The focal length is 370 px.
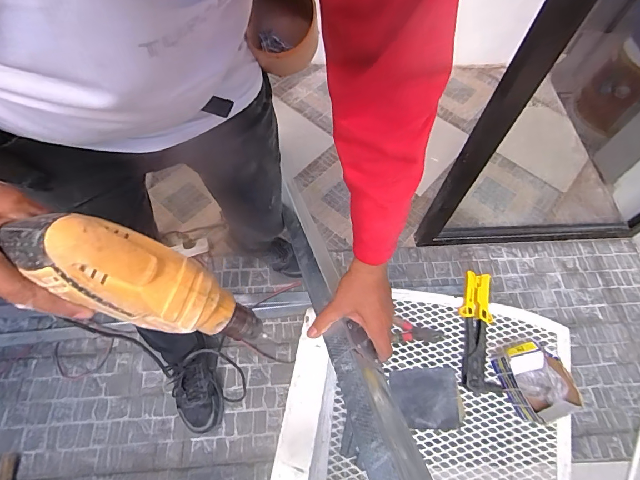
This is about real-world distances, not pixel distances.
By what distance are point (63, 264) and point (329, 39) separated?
0.964ft

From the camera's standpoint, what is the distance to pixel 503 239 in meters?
1.379

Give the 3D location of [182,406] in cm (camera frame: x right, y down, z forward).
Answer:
(-35.6, 43.1, 96.9)

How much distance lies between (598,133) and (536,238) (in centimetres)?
62.2

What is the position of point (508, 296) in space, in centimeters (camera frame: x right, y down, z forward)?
(64.3, 19.3, 127.9)

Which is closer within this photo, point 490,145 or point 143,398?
point 490,145

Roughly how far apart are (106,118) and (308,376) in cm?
42.9

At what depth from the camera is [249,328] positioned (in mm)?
356

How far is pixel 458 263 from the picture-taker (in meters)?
1.322

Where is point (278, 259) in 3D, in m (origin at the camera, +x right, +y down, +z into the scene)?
(-0.136, 0.065, 1.226)

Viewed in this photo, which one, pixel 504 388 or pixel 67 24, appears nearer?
pixel 67 24

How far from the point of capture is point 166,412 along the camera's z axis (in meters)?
1.010

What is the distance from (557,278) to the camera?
4.345ft

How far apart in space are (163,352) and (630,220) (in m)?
1.691

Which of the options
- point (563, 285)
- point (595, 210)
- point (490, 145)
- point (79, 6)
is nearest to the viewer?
point (79, 6)

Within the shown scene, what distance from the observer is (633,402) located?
112.1cm

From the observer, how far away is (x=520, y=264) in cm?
134.1

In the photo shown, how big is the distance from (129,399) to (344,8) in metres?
1.113

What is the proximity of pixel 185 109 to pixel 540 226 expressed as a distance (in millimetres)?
1429

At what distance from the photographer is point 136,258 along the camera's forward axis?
0.912 ft

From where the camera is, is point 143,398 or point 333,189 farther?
point 333,189

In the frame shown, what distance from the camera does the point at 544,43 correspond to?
0.642 metres

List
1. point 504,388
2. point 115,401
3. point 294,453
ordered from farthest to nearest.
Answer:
point 115,401
point 504,388
point 294,453
